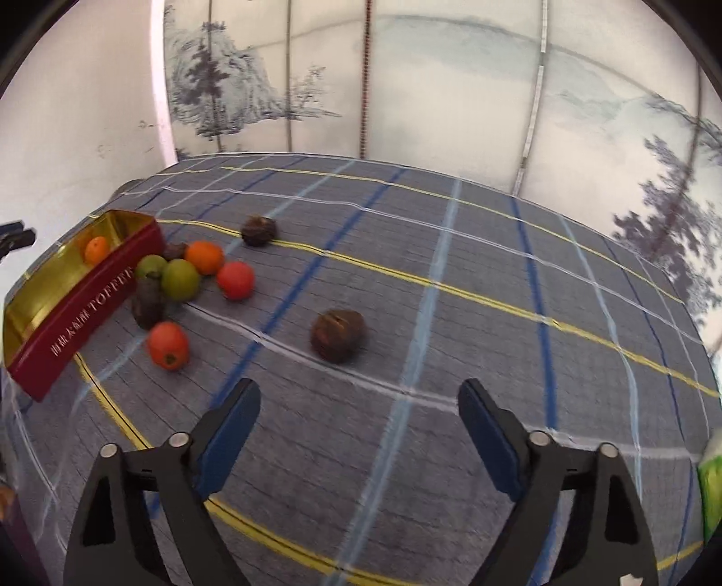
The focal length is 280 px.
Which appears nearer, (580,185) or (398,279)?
(398,279)

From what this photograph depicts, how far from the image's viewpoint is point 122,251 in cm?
19.2

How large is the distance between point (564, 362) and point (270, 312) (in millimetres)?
238

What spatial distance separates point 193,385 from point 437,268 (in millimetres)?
225

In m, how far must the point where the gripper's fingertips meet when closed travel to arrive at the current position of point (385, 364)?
0.05

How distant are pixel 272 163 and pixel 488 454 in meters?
0.58

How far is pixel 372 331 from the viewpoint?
0.20 metres

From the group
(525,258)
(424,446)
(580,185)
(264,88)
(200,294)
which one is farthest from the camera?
(264,88)

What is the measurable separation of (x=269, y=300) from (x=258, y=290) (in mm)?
18

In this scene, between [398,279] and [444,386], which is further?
[398,279]

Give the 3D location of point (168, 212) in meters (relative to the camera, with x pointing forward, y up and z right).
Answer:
(0.344, 0.148, -0.300)

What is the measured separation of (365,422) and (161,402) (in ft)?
0.44

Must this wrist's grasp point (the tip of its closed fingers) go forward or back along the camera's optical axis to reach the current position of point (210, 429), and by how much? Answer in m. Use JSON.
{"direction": "back", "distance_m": 0.059}

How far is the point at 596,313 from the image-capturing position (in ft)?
0.72

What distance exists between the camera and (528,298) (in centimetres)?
22.9

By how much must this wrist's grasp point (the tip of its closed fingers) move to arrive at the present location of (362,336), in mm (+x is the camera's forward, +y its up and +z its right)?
(46, 18, 1)

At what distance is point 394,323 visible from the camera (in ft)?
0.66

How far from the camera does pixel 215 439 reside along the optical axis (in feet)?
0.22

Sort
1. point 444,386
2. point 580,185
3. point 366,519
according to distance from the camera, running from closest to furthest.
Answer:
point 366,519
point 444,386
point 580,185

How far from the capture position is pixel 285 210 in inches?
12.91

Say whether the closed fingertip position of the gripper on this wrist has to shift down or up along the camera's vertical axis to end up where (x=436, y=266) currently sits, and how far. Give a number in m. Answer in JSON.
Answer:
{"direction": "up", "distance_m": 0.074}

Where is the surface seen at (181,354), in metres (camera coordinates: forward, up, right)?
(0.154, -0.032, -0.117)

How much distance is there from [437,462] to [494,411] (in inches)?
2.81

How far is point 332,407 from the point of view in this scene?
0.505 ft

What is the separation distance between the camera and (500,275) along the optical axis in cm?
25.2

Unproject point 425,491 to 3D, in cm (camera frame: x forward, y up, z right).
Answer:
(11.9, -9.6, 3.4)

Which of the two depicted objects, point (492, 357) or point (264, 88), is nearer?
point (492, 357)
